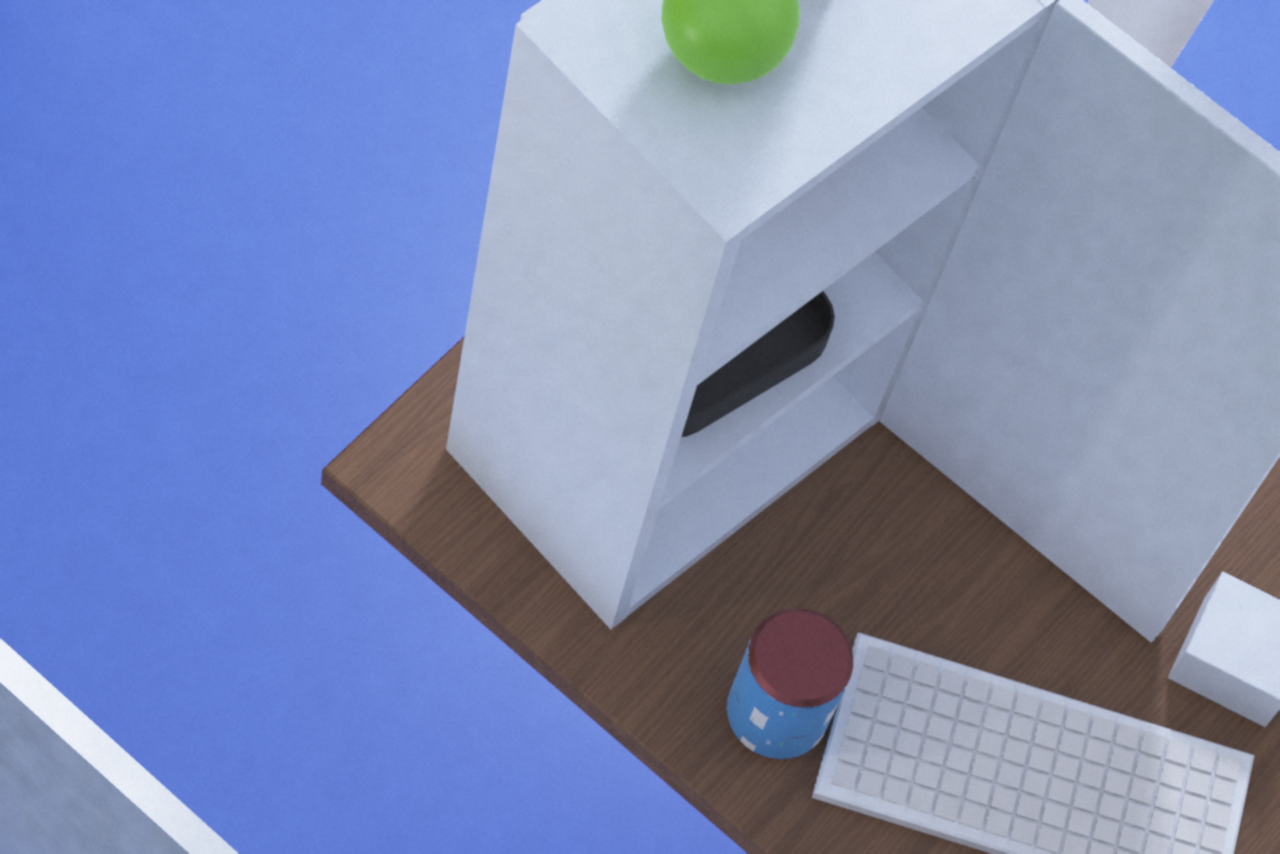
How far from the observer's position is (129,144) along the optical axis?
143.22 inches

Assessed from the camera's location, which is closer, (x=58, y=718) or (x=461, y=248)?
(x=58, y=718)

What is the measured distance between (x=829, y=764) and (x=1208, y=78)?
5.459ft

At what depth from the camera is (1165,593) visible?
7.952ft

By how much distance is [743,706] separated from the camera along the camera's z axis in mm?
2370

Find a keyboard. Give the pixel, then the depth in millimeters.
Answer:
(1021, 764), 2417 millimeters

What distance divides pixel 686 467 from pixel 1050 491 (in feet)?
1.011

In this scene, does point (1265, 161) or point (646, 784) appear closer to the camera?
point (1265, 161)

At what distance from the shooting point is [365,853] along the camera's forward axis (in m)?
3.319

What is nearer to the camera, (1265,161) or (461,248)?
(1265,161)

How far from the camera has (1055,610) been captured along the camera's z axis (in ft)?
8.177

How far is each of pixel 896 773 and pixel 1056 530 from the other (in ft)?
0.726

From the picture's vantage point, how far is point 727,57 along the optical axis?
1.925 metres

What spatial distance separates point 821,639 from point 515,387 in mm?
276

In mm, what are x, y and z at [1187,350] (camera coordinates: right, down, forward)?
(356, -50, 2190)

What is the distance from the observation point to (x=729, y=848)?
11.049 feet

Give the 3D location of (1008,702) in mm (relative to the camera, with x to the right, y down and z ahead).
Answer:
(267, 199, 2436)

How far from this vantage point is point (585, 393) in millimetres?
2221
